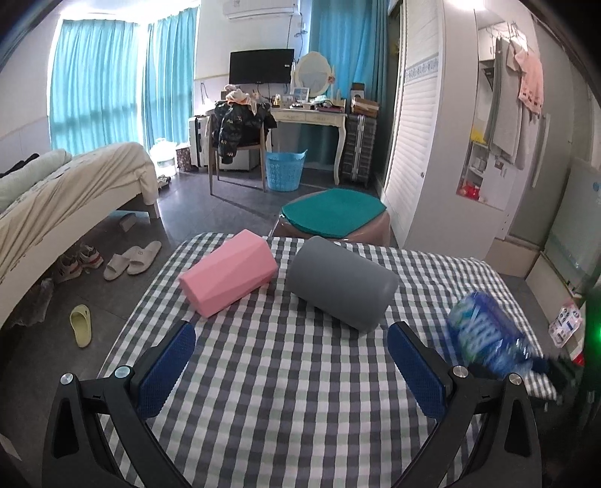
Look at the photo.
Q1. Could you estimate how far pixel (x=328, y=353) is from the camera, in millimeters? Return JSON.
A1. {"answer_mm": 212}

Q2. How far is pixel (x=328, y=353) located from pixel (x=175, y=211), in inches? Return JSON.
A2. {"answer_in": 67.9}

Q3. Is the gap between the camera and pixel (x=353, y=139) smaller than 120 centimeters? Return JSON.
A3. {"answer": false}

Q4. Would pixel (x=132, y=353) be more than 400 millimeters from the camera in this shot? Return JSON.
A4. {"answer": false}

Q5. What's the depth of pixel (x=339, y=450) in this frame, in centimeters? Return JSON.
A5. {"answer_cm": 13.3}

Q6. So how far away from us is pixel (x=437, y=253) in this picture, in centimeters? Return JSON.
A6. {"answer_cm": 116.5}

